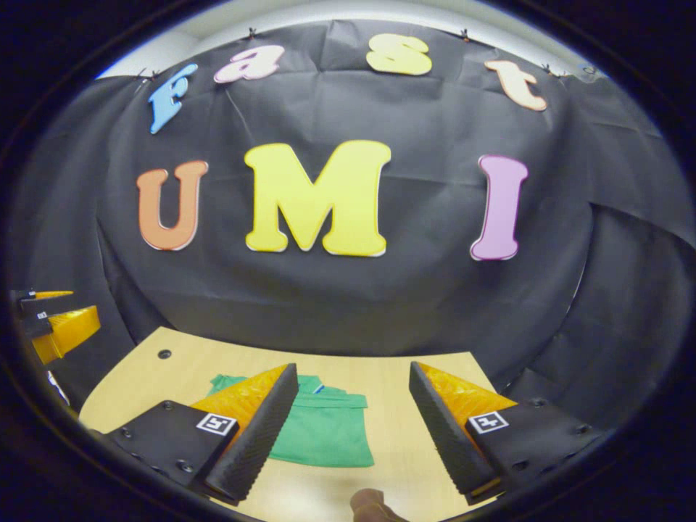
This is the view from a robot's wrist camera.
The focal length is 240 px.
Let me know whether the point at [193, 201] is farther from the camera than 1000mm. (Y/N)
N

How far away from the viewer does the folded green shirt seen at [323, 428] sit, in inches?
The camera is 14.6in from the folded green shirt seen at [323, 428].

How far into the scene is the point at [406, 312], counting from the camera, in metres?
The camera is 0.596m from the point at [406, 312].

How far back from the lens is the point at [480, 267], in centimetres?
Its depth is about 54.4cm.

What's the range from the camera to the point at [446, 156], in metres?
Around 0.492m.

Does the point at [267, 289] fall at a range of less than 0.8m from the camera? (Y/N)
Y

